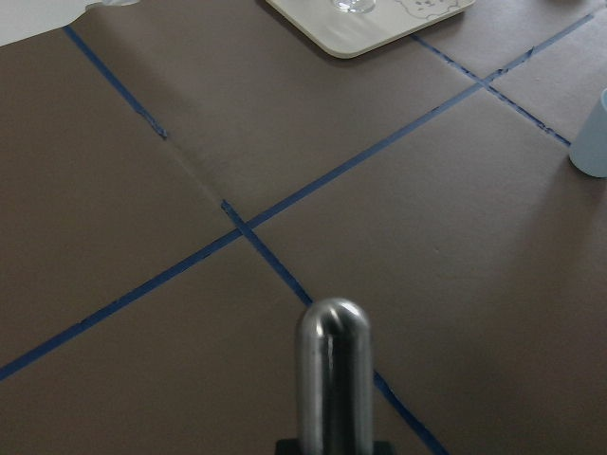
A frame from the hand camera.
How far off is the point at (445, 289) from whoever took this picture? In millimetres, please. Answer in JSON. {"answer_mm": 420}
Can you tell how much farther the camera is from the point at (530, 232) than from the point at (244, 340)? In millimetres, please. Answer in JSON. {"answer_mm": 93}
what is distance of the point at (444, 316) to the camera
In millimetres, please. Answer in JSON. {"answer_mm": 405}
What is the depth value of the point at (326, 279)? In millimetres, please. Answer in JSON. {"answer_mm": 414}
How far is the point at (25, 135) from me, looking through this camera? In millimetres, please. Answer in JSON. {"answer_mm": 472}
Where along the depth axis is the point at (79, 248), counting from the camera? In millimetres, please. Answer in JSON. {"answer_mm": 406}
